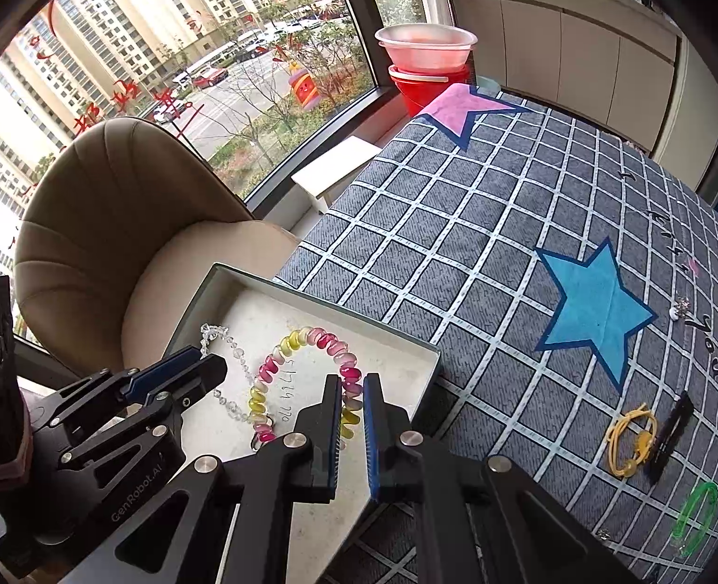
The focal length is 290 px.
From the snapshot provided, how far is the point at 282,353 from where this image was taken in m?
0.147

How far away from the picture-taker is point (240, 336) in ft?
0.782

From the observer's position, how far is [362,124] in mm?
1107

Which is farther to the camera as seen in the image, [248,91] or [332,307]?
[248,91]

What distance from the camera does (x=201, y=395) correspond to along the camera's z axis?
13.5 cm

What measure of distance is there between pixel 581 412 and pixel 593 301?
0.088 meters

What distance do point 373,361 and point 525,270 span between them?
5.53 inches

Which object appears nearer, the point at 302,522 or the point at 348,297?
the point at 302,522

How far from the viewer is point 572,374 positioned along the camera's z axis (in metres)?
0.159

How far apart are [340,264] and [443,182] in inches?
5.19

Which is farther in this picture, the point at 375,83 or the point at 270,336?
the point at 375,83

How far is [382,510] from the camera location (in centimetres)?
15.4

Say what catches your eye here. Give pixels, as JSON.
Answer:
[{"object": "coil bracelet", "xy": [305, 375]}]

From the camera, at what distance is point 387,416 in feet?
0.299

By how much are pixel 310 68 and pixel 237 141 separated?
0.406m

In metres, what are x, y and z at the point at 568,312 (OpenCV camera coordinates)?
(0.160, 0.012, 0.180)

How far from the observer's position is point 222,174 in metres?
0.854

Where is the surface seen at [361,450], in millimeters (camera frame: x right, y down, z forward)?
(3, 106, 174)
